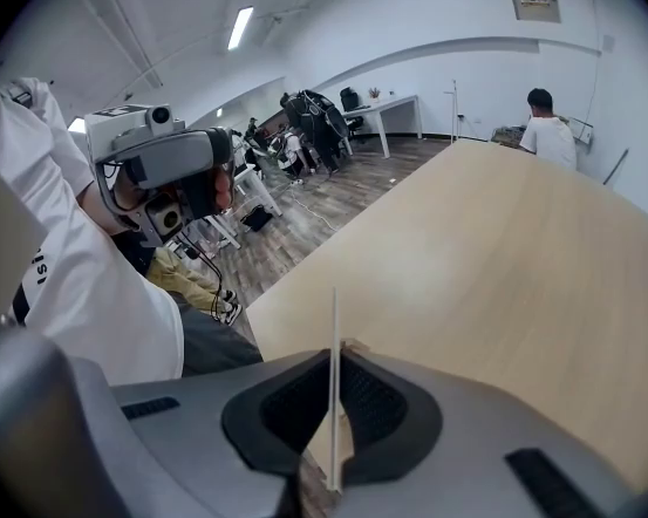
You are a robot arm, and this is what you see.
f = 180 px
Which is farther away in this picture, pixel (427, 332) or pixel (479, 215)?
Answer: pixel (479, 215)
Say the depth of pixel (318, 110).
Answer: ~80.2 inches
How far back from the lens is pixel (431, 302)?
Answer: ~10.0 inches
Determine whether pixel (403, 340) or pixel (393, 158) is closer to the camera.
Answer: pixel (403, 340)
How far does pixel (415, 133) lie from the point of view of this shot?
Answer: ~100.1 inches
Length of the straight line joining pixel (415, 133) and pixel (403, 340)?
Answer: ~143.6 inches
